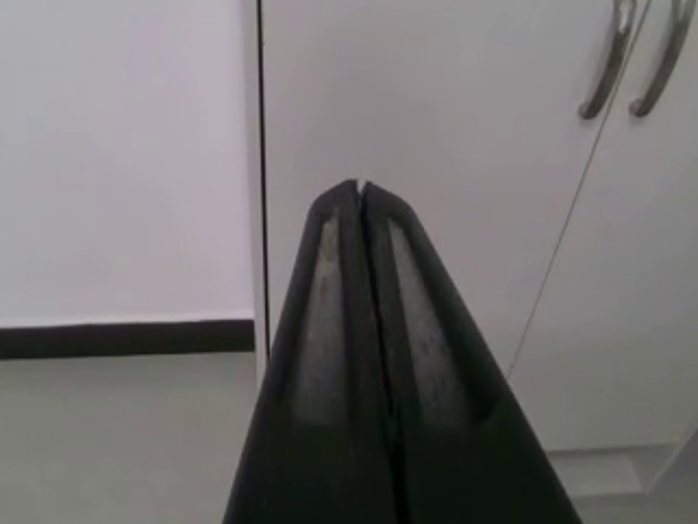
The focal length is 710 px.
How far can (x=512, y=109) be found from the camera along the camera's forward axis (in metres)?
0.48

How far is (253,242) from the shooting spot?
0.52 metres

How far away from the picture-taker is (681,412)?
83.0 centimetres

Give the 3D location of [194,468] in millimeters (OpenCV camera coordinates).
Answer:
(-208, 276, 953)

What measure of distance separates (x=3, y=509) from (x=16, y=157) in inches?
17.98

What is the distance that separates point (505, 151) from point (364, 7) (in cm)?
16.0

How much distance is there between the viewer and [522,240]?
1.922 ft

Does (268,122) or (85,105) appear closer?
(268,122)

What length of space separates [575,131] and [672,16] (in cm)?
9.5

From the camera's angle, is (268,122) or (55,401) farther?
(55,401)

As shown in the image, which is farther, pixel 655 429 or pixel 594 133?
pixel 655 429

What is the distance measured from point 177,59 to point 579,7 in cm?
43.1

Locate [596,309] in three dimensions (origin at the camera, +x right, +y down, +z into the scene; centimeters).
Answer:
(22.6, 4.3, 67.0)

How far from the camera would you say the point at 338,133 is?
0.47 meters

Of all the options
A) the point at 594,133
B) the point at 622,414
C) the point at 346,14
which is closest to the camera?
the point at 346,14

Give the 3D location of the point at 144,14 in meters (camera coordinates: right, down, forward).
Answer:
(-0.201, -0.244, 0.680)

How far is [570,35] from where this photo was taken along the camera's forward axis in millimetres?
449

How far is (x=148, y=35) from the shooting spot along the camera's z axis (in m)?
0.70

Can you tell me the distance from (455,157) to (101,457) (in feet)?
2.27

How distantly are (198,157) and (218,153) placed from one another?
0.076 feet

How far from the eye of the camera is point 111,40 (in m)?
0.70

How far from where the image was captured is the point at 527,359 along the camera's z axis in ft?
2.36

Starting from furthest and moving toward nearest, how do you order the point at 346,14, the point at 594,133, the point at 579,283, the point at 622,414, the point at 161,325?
the point at 161,325 → the point at 622,414 → the point at 579,283 → the point at 594,133 → the point at 346,14
